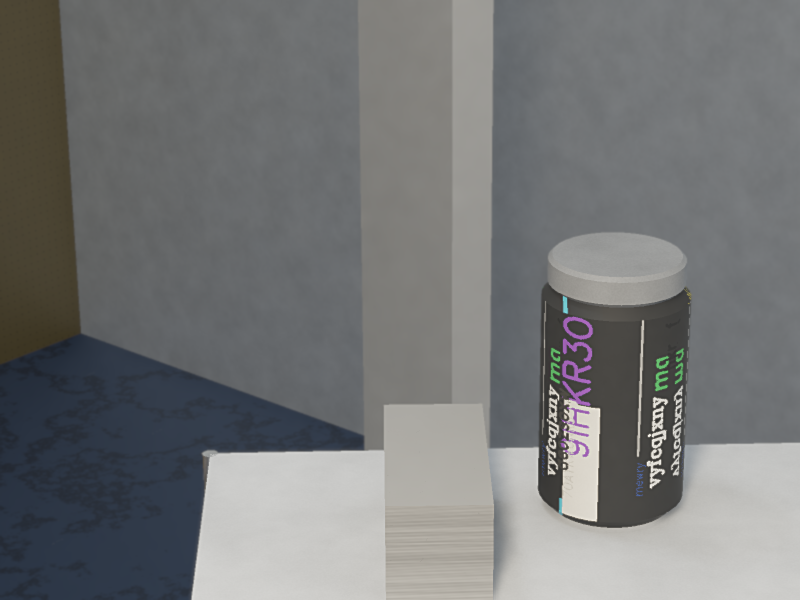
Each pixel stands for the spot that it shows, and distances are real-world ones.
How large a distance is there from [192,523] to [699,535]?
3141 millimetres

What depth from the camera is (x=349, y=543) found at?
1.02m

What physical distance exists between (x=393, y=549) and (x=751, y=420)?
2.92 m

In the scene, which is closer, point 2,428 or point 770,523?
point 770,523

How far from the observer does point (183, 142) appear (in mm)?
4581

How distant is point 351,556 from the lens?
1.01m

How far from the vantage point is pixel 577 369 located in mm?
1003

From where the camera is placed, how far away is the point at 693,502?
1058mm

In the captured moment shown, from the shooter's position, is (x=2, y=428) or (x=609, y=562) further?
(x=2, y=428)

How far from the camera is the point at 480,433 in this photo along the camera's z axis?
101.6 cm

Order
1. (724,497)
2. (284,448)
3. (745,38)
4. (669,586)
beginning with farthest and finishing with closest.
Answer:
(284,448)
(745,38)
(724,497)
(669,586)

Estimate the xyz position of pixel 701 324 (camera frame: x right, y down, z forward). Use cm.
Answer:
(53.5, 4.3, 381.2)

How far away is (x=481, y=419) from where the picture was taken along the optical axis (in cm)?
103.1

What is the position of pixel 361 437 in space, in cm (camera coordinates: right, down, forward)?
(-8.0, 28.5, 446.0)

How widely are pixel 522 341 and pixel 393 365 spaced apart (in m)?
1.67

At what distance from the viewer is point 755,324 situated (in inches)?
147.05

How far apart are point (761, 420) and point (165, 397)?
1.44m
